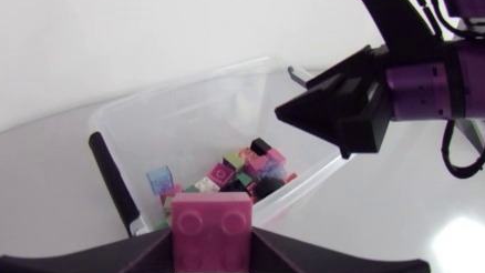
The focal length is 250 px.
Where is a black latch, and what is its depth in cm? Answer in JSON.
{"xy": [113, 184], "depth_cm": 18.5}
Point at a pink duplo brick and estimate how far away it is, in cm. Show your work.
Location: (213, 222)
Opposite edges: (172, 233), (250, 233)
Size in pixels = 250 − 172 = 78 px
Actual size ≈ 3.0 cm
Depth = focal length × actual size ÷ size in pixels = 250 × 3.0 ÷ 78 = 9.6 cm
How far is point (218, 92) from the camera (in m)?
0.325
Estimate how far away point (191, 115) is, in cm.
32.2
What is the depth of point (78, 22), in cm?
39.7
